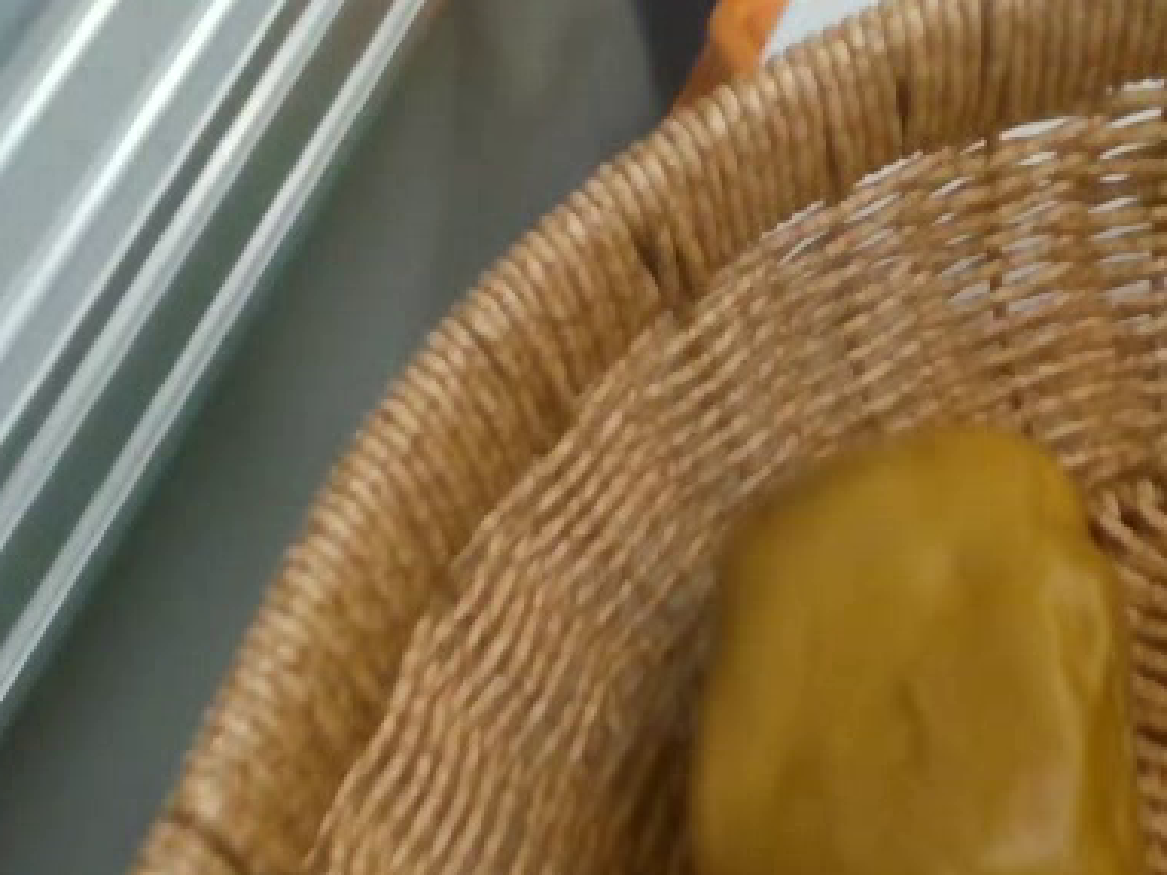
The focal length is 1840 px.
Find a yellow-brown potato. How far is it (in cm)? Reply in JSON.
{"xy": [930, 775], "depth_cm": 21.3}
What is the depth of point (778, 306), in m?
0.26
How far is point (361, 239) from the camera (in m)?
0.60
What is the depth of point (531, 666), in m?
0.26
